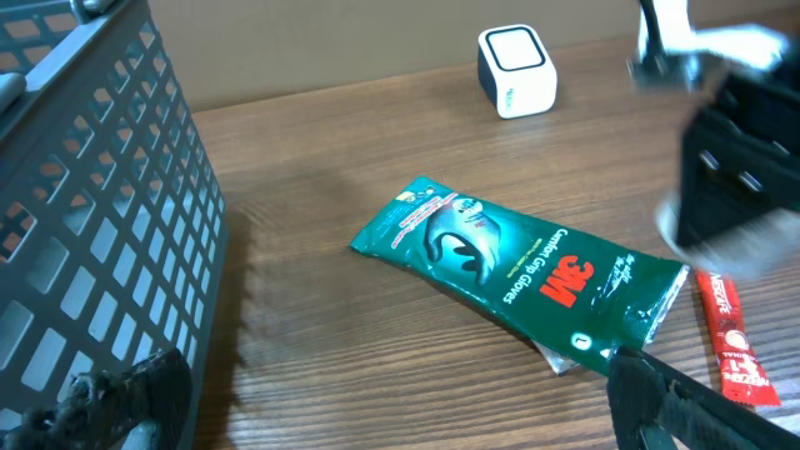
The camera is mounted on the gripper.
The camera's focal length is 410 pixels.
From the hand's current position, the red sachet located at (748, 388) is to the right.
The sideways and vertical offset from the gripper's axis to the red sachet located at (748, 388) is 26.5 cm right and 17.4 cm down.
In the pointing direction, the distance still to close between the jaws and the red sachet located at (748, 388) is 15.1 cm.
